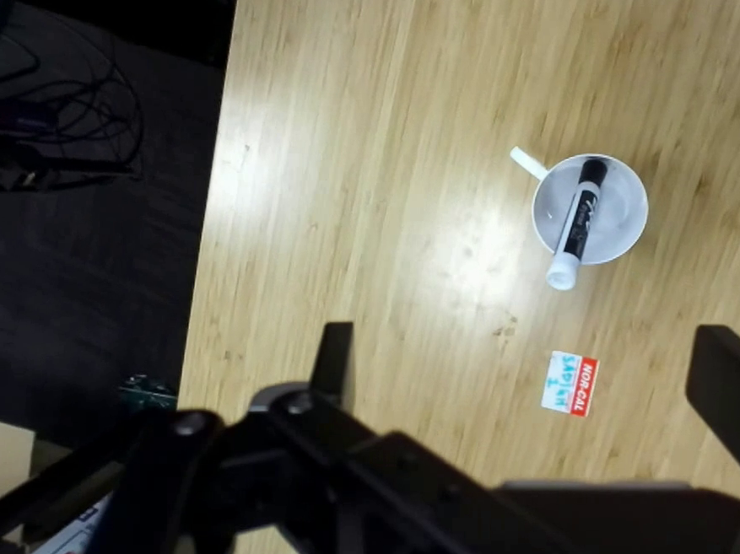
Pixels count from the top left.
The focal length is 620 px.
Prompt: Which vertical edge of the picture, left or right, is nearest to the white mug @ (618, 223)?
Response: right

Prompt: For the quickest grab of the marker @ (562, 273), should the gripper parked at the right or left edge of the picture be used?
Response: right

